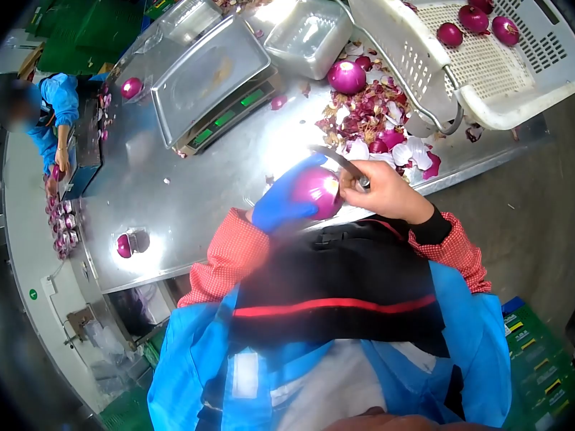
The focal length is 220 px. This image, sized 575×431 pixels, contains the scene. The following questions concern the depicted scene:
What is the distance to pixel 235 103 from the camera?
1.524ft

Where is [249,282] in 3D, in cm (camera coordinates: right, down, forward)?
(-5.2, 9.2, 29.2)

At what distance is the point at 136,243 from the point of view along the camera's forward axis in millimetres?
748

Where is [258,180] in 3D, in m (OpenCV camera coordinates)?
(-0.074, -0.088, 0.552)

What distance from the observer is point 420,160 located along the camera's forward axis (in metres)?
0.416

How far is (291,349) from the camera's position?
175mm

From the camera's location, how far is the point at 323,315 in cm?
19.7

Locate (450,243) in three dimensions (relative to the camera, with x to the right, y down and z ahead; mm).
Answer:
(222, 40, 241)

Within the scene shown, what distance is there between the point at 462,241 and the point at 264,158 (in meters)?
0.460

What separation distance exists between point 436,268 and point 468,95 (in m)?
0.207

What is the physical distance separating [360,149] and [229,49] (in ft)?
1.277

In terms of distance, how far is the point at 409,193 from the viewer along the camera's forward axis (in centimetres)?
26.1

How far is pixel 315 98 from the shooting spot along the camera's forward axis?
0.468 m

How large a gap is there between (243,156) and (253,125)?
0.286 feet

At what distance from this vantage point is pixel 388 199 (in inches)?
10.42

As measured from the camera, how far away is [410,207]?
0.261m
